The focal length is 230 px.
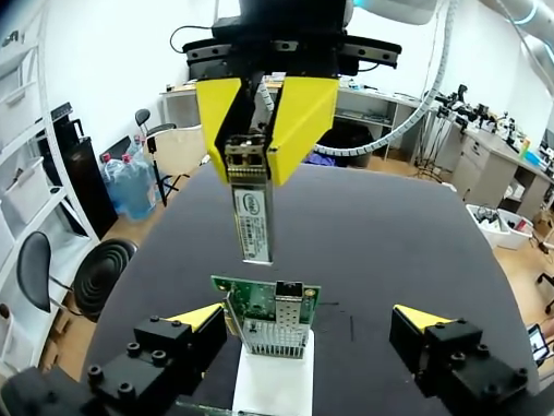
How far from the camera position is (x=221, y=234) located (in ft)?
1.23

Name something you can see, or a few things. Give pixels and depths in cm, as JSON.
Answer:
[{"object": "optical module", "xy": [251, 201], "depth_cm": 10.6}, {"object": "port", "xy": [288, 290], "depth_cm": 12.5}, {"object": "card", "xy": [243, 290], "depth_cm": 13.6}]

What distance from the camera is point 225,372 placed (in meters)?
0.20

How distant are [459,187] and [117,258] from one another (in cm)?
230.1

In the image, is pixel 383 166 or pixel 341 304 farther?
pixel 383 166

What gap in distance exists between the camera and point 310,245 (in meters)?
0.35

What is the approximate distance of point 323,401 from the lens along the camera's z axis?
0.17 metres

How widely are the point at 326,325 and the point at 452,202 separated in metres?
0.46

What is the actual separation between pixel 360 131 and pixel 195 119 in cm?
220.4

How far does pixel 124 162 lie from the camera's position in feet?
4.54

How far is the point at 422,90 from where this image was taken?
215.3 centimetres

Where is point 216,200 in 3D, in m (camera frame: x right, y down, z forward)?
(-0.121, -0.016, 0.447)

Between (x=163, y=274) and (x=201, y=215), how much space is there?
0.451 ft

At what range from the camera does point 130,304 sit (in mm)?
260

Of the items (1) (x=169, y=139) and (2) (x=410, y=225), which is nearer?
(2) (x=410, y=225)

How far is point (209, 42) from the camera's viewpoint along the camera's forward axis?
123 millimetres

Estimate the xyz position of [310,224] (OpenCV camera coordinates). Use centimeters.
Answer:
(5.7, 2.8, 39.3)
